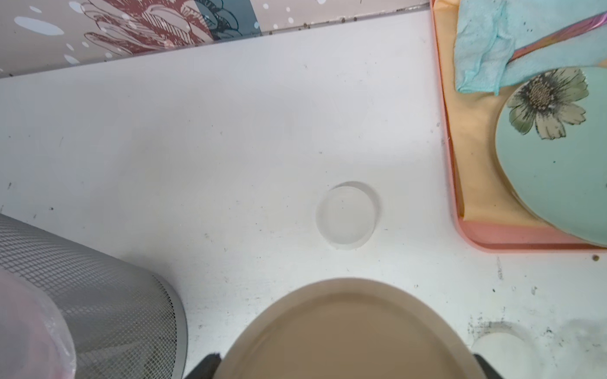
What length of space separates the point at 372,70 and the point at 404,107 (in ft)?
0.253

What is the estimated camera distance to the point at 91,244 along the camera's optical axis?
407mm

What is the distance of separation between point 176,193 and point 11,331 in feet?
0.820

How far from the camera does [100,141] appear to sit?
0.483 m

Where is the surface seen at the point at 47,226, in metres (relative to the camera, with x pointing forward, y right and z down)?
(0.439, -0.340, 0.048)

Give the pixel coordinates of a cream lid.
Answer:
(342,332)

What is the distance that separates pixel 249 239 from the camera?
0.349 m

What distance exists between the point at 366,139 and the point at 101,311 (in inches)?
11.84

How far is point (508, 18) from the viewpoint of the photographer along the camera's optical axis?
1.178ft

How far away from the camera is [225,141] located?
0.421 m

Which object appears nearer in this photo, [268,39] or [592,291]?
[592,291]

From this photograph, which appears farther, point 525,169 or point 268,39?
point 268,39

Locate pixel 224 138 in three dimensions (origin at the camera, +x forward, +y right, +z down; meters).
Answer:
(0.423, -0.105, -0.065)

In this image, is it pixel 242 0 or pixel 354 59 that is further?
pixel 242 0

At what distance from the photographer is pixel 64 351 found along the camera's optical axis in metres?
0.179

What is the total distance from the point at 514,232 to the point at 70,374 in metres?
0.360

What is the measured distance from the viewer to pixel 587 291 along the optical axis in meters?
0.236

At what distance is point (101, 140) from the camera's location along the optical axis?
48.3 centimetres
